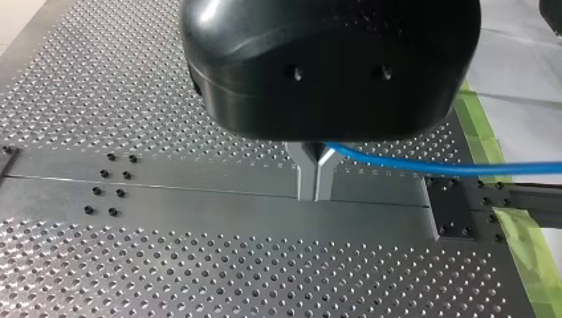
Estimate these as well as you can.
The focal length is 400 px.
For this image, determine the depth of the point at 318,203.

54.4 cm

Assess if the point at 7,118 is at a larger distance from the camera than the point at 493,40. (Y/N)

N

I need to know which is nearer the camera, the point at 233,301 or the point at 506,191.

the point at 233,301

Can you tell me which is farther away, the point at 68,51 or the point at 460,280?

the point at 68,51

